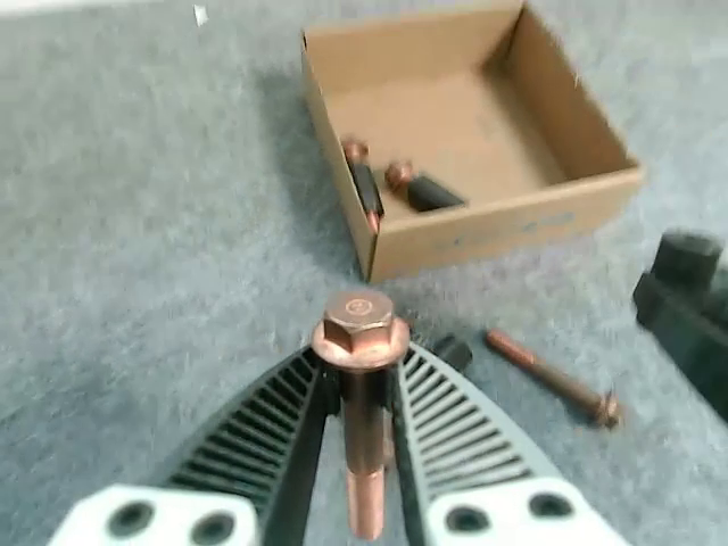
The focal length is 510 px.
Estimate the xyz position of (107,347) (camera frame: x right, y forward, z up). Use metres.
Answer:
(-0.129, 0.260, -0.037)

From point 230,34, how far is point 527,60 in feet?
0.711

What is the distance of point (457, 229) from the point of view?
26.3 centimetres

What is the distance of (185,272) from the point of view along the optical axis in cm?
28.5

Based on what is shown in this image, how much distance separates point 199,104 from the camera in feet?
1.144

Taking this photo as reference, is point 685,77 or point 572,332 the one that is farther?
point 685,77

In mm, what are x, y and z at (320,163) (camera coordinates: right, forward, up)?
(-29, 334, 72)

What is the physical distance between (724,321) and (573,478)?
0.120m

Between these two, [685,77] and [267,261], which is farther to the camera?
[685,77]

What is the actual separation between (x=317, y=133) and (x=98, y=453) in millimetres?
219

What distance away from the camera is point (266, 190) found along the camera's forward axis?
319 millimetres

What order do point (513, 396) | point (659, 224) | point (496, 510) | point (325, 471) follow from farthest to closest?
1. point (659, 224)
2. point (513, 396)
3. point (325, 471)
4. point (496, 510)

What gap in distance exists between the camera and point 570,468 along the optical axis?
25.4cm

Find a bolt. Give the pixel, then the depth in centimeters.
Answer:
(361,324), 11.1 centimeters

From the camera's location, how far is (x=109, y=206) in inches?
11.86

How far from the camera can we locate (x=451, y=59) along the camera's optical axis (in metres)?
0.358

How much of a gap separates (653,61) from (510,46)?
0.146 metres

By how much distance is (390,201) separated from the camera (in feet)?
1.044
